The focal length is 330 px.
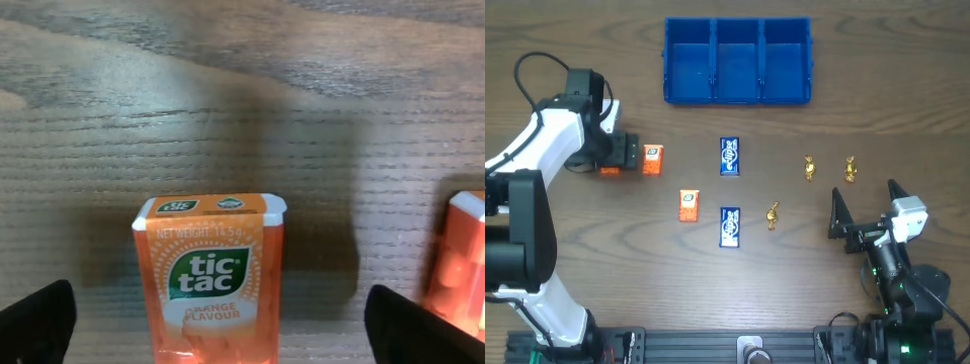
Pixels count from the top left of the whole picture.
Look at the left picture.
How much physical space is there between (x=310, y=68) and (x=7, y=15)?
74 mm

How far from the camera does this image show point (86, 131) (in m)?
0.083

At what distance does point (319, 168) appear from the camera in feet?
0.297

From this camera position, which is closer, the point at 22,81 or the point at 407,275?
the point at 22,81

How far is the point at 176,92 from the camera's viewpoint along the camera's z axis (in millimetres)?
82

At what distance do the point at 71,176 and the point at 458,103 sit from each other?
10.3cm

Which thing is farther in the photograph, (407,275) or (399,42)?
(407,275)

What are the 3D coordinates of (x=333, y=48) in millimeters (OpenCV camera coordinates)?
(22, -32, 82)

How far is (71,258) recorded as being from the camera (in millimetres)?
95

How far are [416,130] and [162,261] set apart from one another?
74 mm

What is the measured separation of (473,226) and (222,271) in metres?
0.067

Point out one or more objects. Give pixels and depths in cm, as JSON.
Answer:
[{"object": "orange candy box", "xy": [211, 273], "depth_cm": 8.5}]

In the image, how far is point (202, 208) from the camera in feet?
0.279

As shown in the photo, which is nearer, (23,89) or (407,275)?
(23,89)

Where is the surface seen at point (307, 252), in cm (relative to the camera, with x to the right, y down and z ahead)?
(1.9, 2.1, 10.0)

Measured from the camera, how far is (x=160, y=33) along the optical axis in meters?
0.078

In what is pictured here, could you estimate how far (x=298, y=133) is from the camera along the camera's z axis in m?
0.087

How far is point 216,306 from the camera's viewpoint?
0.088 m
